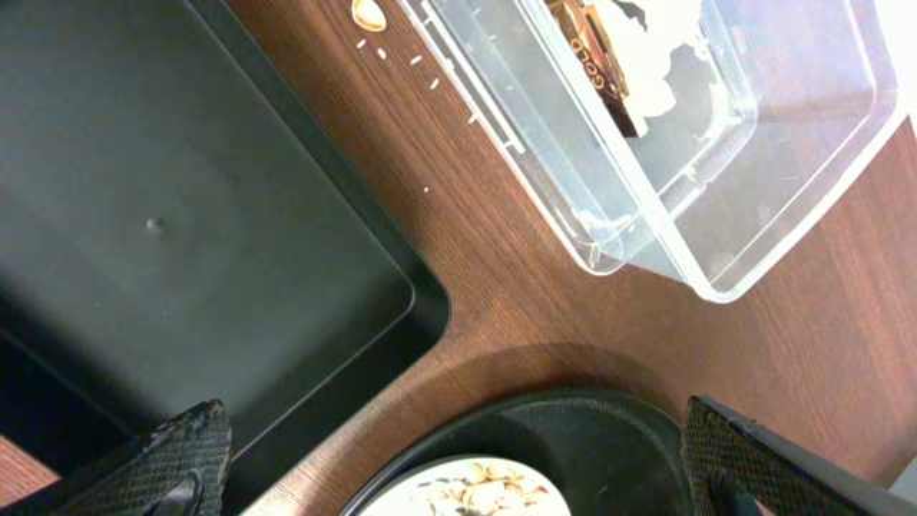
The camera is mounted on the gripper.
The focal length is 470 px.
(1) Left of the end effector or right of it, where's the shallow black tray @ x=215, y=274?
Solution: Left!
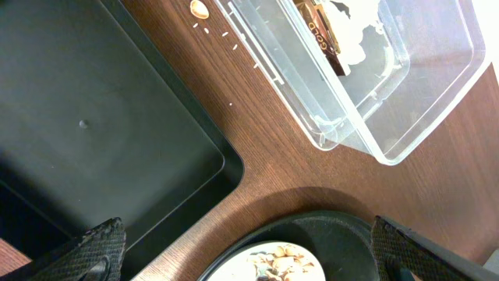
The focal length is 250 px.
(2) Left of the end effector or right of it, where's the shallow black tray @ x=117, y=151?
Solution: Left!
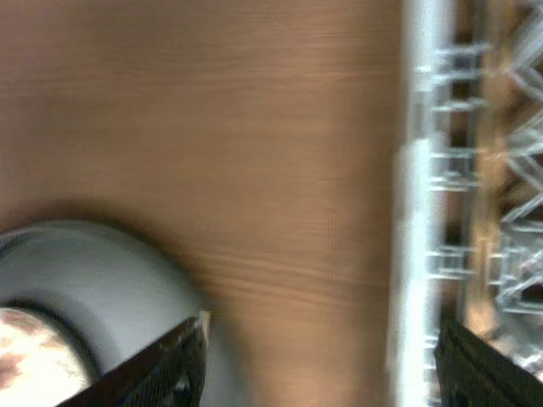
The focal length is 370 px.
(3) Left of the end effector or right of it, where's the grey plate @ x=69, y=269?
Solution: Left!
